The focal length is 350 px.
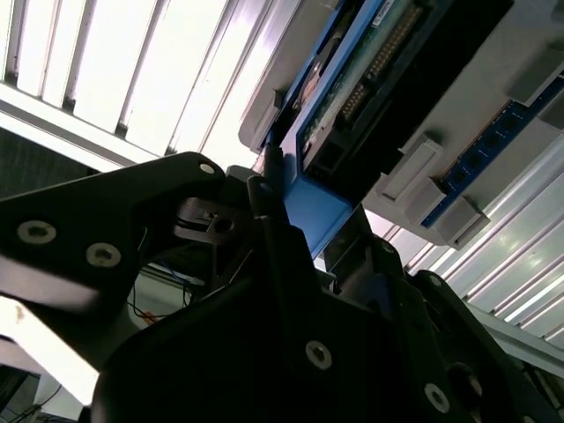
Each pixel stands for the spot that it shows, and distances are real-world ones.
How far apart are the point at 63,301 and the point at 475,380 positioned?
0.095 m

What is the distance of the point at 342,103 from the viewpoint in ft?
0.340

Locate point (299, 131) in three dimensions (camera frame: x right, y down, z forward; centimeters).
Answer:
(0.7, -3.0, 13.5)

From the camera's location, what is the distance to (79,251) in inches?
2.51

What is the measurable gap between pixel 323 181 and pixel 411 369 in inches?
2.42

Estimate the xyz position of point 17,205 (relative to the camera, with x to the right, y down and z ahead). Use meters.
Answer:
(-0.051, -0.001, 0.066)

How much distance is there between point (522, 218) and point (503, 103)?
11.3cm

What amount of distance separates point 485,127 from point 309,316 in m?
0.242

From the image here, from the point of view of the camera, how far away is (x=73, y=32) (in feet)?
0.740

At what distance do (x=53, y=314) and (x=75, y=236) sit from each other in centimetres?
1.4

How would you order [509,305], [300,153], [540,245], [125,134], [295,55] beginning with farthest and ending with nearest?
[509,305], [540,245], [125,134], [295,55], [300,153]

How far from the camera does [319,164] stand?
110 mm

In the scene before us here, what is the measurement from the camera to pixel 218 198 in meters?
0.104

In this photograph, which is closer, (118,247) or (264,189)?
(118,247)

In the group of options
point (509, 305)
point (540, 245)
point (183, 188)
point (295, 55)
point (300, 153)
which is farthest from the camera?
point (509, 305)

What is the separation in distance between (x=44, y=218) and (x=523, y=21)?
272mm

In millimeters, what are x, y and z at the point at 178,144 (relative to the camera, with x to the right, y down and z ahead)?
(-79, -50, 267)

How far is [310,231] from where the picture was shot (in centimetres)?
12.1

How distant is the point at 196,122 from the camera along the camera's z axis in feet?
0.845

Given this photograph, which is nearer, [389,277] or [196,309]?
[196,309]

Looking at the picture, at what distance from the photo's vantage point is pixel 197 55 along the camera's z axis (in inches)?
9.17

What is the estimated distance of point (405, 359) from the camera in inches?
2.81
